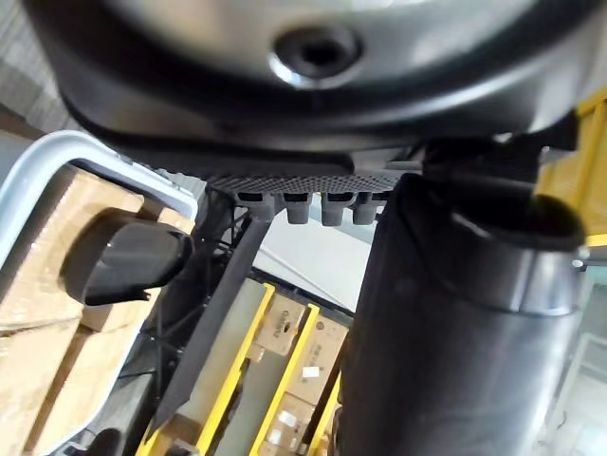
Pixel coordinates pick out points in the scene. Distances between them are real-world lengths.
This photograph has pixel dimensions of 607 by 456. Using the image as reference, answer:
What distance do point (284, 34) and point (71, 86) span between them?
0.036 metres

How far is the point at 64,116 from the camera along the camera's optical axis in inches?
32.68

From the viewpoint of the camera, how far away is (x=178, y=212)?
580 mm

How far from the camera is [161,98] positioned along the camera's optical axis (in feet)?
0.147

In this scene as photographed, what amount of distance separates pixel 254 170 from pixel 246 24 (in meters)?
0.030

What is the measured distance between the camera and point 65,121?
33.03 inches

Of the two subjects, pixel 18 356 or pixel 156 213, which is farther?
pixel 156 213

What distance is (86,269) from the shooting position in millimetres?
375

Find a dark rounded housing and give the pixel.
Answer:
(124, 263)

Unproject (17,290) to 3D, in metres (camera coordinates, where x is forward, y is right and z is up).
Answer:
(0.322, -0.346, -0.055)

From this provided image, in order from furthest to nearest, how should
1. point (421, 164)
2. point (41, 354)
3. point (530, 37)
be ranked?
point (41, 354), point (421, 164), point (530, 37)

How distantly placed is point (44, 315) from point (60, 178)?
191mm

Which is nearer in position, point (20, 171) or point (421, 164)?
point (421, 164)

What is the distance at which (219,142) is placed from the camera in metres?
0.051

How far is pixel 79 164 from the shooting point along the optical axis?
36.2 centimetres

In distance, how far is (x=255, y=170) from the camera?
0.064 metres

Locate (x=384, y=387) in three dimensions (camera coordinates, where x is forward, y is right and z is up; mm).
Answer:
(63, 15, -32)

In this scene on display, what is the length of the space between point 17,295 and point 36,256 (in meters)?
0.051
